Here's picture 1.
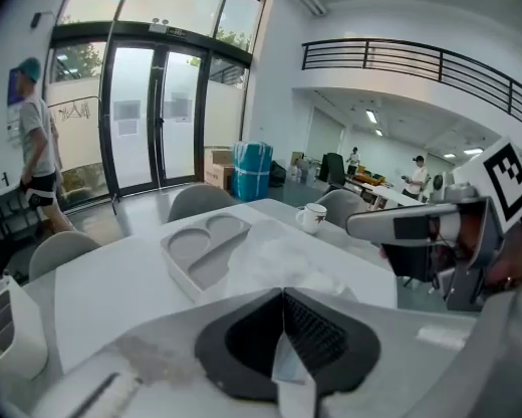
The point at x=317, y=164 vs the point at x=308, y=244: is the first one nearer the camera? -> No
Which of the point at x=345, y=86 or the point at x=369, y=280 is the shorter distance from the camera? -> point at x=369, y=280
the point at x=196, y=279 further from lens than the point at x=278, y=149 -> No
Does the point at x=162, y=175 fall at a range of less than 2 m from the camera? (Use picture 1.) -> No
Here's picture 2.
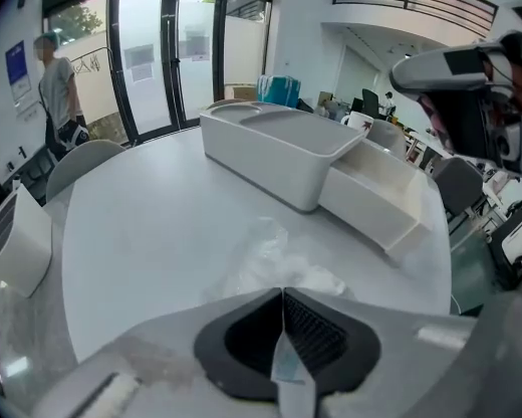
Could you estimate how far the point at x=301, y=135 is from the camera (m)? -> 0.18
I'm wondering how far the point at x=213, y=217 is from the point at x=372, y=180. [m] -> 0.28
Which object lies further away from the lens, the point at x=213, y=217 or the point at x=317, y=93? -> point at x=317, y=93
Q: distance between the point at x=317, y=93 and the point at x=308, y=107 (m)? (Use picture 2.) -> 1.05
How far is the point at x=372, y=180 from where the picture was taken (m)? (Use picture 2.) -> 0.24
